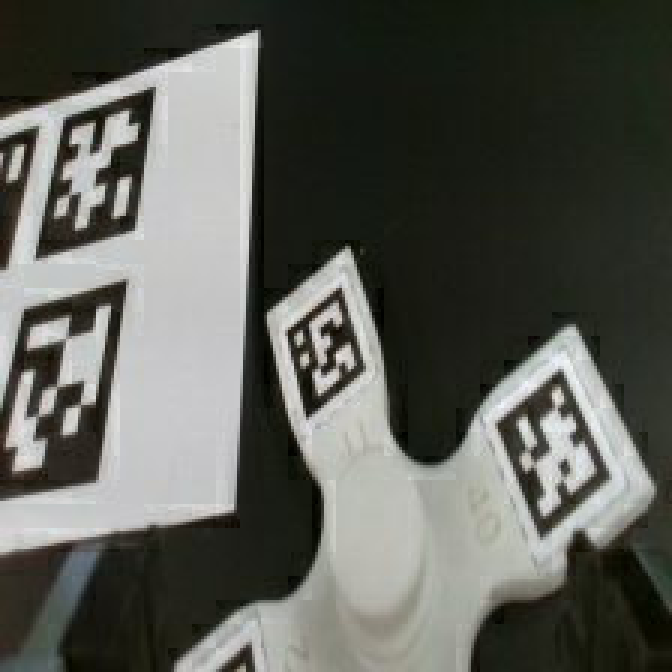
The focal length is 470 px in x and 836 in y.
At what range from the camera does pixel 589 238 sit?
0.495 ft

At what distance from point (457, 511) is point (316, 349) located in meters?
0.05

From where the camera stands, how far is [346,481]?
0.331 feet

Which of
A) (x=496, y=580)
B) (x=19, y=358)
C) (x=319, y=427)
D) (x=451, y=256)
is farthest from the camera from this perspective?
(x=19, y=358)

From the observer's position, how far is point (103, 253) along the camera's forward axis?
0.19 m

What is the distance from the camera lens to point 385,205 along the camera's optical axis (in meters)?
0.17

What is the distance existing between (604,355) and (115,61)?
223 mm

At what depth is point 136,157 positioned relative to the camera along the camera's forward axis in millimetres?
208

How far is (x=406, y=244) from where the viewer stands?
165 millimetres

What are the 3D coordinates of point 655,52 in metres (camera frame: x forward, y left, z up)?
(0.167, -0.111, 0.055)

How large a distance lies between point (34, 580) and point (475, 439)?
14.2 cm

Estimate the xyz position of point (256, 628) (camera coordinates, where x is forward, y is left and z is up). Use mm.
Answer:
(123, 22, -43)

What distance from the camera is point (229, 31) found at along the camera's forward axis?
22.1 centimetres

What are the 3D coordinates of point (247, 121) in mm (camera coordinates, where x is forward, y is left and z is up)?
(200, 39, 50)

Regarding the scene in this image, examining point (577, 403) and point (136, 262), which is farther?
point (136, 262)

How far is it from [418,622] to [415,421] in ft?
0.15

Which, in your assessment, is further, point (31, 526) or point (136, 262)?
point (136, 262)

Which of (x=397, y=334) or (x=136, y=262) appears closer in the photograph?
(x=397, y=334)

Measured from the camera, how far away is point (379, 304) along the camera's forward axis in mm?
160

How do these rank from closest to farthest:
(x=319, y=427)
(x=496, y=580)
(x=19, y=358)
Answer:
(x=496, y=580) → (x=319, y=427) → (x=19, y=358)

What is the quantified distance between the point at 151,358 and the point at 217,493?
0.04m

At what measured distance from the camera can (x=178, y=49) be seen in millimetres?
225

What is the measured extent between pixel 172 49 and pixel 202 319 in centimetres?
9.5
